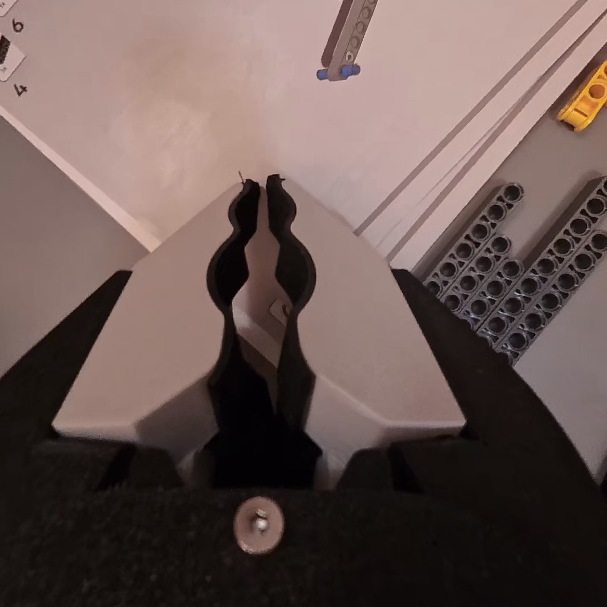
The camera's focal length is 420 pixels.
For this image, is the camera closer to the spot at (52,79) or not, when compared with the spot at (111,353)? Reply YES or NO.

NO.

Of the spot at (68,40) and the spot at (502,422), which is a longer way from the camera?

Given the spot at (68,40) and the spot at (502,422), the farther one from the lens is the spot at (68,40).

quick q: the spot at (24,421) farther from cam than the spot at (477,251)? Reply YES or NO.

NO.

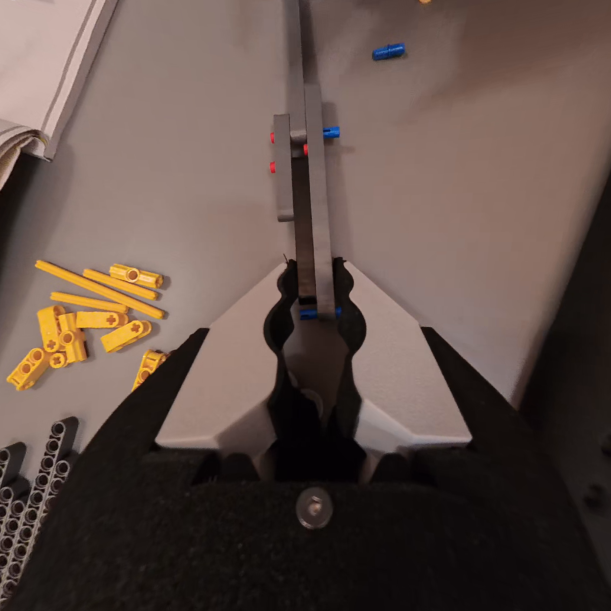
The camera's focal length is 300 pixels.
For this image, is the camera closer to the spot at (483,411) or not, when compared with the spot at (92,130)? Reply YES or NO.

YES.

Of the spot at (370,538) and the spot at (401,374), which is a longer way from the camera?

Given the spot at (370,538) and the spot at (401,374), the farther one from the lens is the spot at (401,374).

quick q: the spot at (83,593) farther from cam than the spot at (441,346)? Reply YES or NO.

NO.

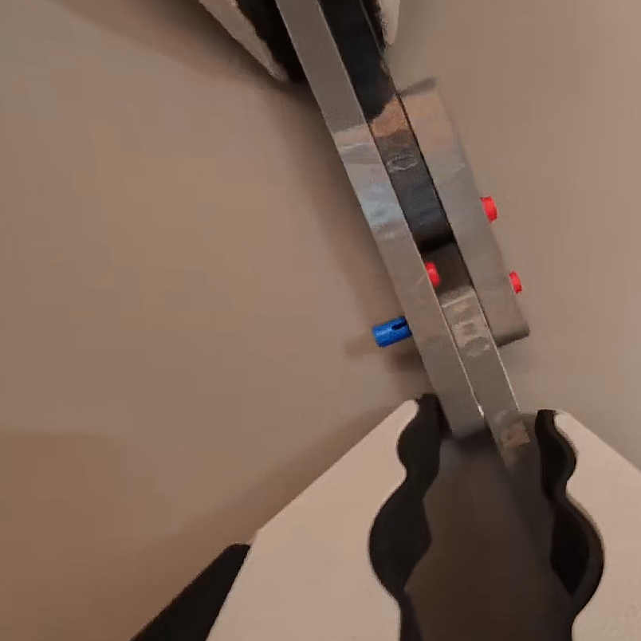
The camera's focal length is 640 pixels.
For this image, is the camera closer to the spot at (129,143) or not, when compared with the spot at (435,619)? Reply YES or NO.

NO.

